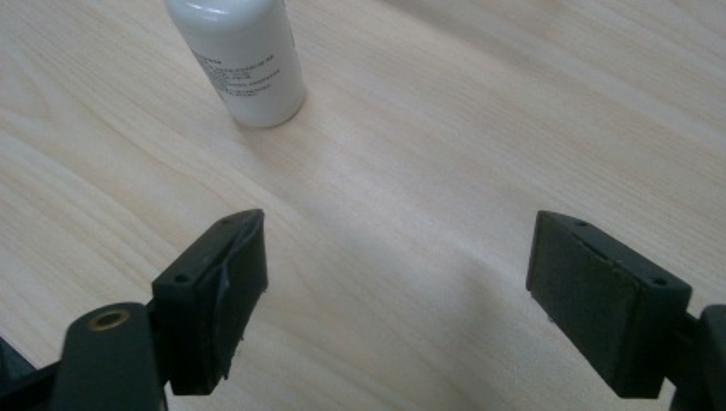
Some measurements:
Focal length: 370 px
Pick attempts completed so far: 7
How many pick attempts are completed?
7 pick attempts
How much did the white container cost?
Can't tell from the photo
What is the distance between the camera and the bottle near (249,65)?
10.5 cm
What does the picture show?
Two black gripper fingers are open over a light wood-grain surface, with a white container with dark printed text standing near the top left.
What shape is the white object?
Roughly cylindrical
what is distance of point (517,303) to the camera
11.9 cm
